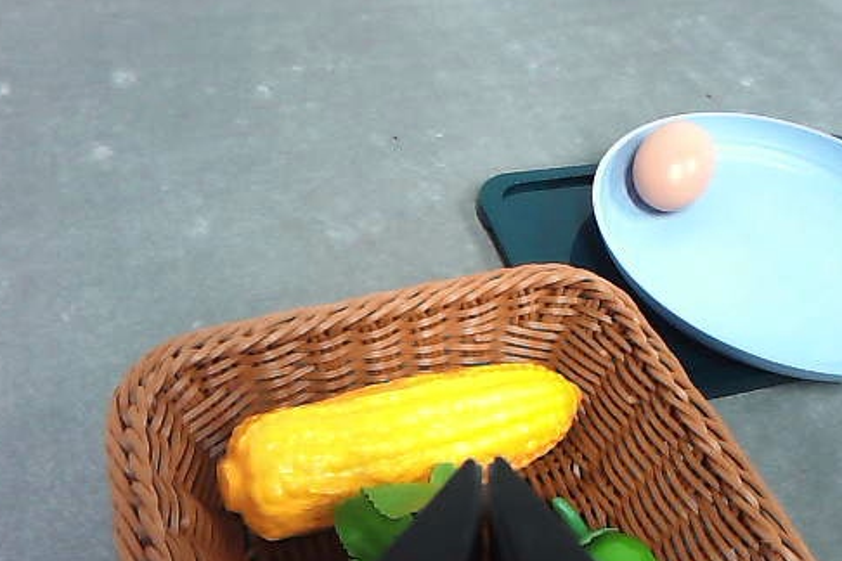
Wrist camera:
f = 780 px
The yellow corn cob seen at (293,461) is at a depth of 254 mm.
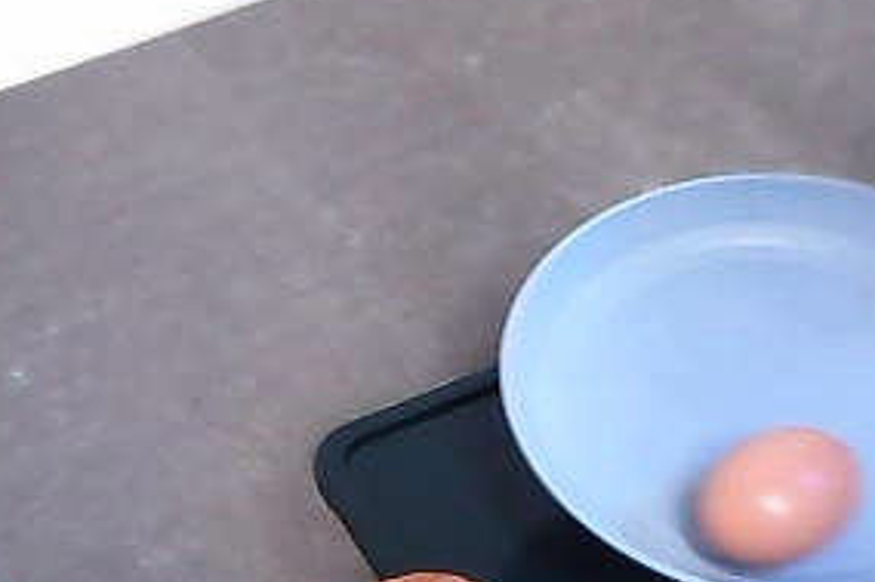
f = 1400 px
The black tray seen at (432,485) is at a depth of 604 mm.
